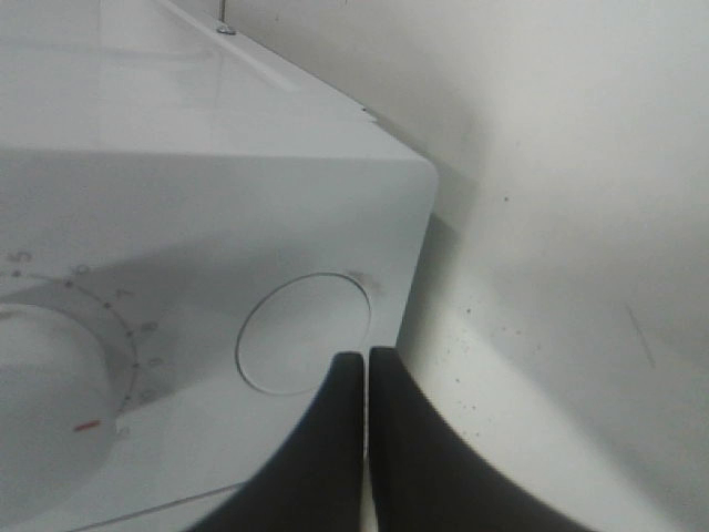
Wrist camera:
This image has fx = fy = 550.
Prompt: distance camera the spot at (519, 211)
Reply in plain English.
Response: Depth: 138 mm.

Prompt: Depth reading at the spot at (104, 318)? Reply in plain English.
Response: Somewhere near 107 mm.

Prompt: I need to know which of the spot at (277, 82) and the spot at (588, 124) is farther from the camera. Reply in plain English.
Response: The spot at (277, 82).

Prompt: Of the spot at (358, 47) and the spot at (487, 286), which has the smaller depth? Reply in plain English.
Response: I'd say the spot at (487, 286).

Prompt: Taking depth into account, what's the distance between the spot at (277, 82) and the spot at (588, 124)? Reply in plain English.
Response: Approximately 95 mm.

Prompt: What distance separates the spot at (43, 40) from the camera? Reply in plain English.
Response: Maybe 157 mm.

